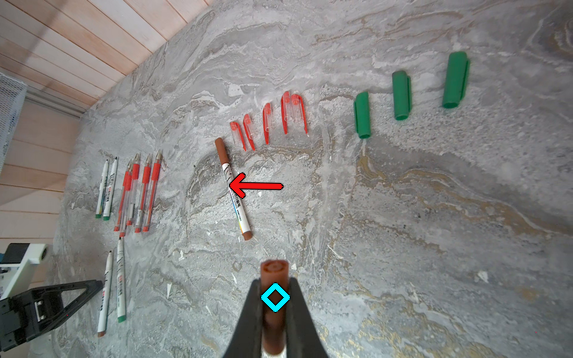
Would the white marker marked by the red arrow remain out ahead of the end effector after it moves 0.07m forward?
yes
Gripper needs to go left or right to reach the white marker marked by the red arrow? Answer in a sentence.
The side of the gripper that the white marker marked by the red arrow is on is the left.
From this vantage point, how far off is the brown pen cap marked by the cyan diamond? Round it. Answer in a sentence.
The z-distance from the camera to the brown pen cap marked by the cyan diamond is 0.08m.
